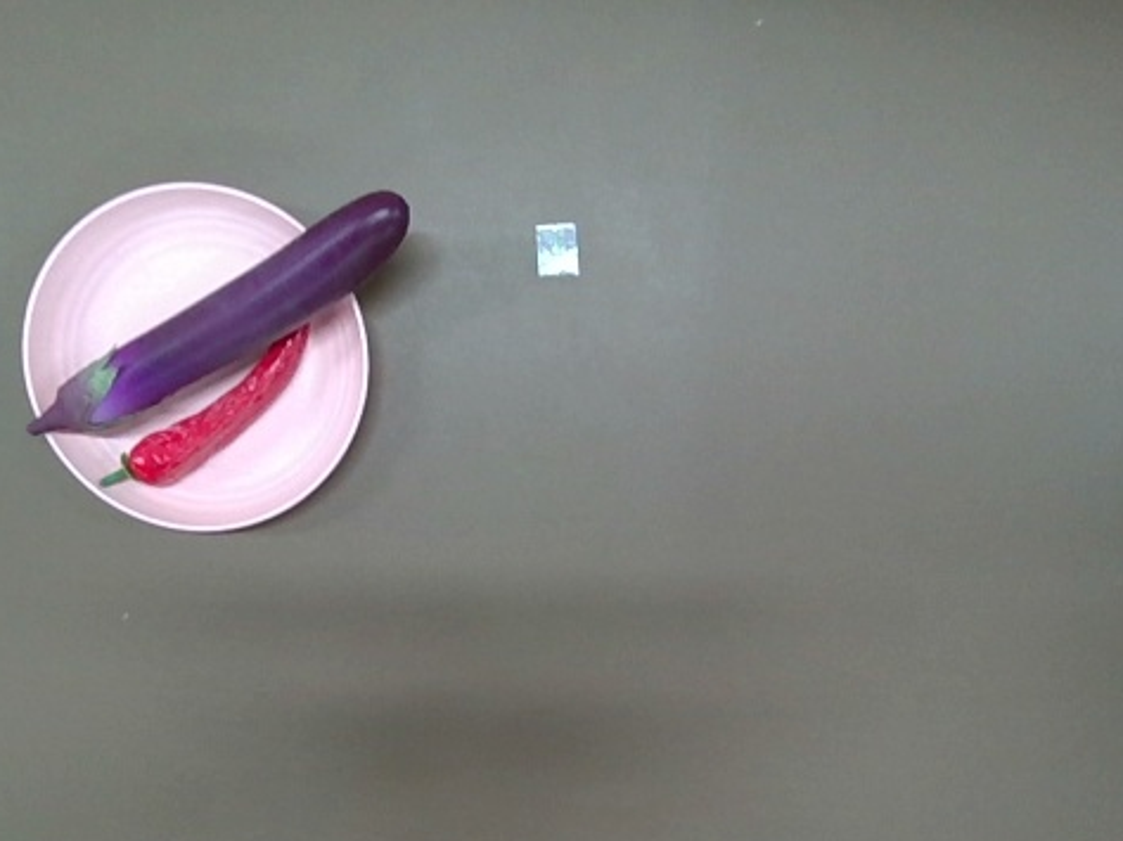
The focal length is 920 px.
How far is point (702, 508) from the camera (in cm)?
57.3
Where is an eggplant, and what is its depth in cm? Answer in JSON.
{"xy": [223, 316], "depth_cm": 49.4}
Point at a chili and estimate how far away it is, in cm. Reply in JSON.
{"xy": [223, 422], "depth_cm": 53.7}
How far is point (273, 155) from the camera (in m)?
0.539
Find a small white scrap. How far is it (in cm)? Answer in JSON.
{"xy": [560, 245], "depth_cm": 54.9}
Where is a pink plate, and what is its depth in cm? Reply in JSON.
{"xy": [143, 271], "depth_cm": 54.2}
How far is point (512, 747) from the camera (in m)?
0.593
